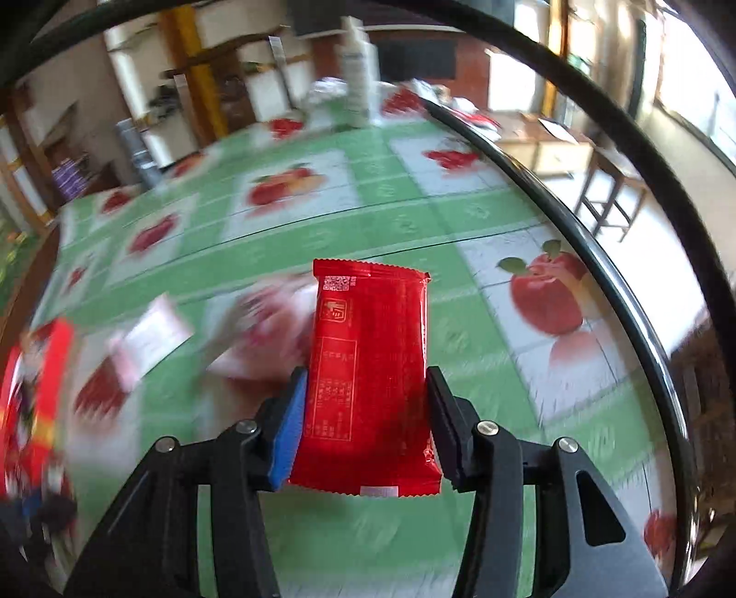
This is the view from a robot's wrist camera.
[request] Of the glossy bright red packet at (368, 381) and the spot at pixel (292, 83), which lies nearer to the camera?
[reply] The glossy bright red packet at (368, 381) is closer to the camera.
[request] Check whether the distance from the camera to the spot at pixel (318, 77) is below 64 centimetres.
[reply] Nope.
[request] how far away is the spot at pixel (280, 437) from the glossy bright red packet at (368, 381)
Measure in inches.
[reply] Roughly 1.8 inches in a straight line.
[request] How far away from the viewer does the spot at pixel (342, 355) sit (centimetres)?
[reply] About 11.7 centimetres.
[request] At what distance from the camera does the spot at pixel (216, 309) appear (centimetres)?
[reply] About 19.0 centimetres from the camera.
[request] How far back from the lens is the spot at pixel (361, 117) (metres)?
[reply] The spot at pixel (361, 117) sits about 0.339 metres away.
